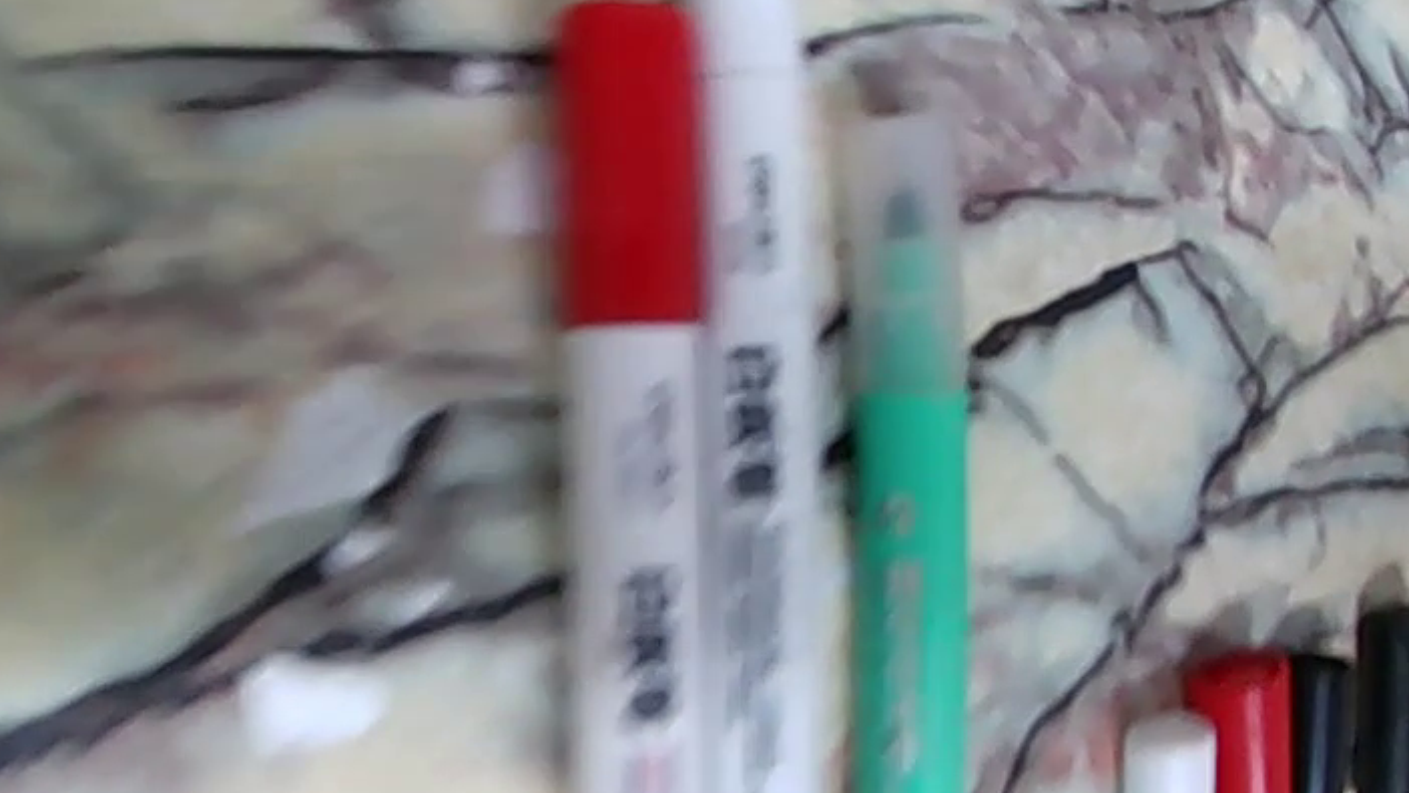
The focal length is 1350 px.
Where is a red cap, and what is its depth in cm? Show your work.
Pixel: (627, 59)
Endpoints: (564, 164), (699, 161)
Apparent span = sqrt((699 - 564)**2 + (164 - 161)**2) = 135 px
Real span ~ 1.5 cm
Distance from the camera = focal length * real span / apparent span = 1350 * 1.5 / 135 = 15.0 cm
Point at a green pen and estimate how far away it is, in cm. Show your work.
Pixel: (912, 408)
Endpoints: (855, 593), (968, 594)
Apparent span = sqrt((968 - 855)**2 + (594 - 593)**2) = 113 px
Real span ~ 1.5 cm
Distance from the camera = focal length * real span / apparent span = 1350 * 1.5 / 113 = 17.9 cm
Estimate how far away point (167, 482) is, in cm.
15.0
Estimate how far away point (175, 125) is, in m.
0.15
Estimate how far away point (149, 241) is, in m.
0.15
